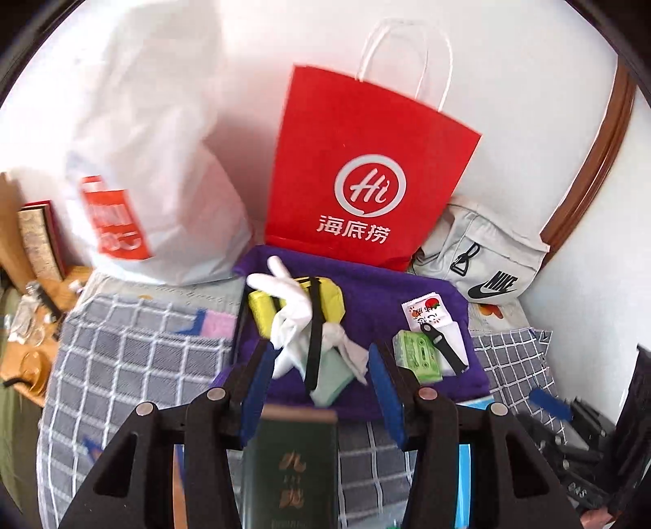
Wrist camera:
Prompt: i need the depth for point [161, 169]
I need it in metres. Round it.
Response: About 0.16 meters

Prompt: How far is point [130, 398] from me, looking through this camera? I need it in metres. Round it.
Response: About 0.19 meters

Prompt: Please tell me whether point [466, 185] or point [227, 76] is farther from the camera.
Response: Point [466, 185]

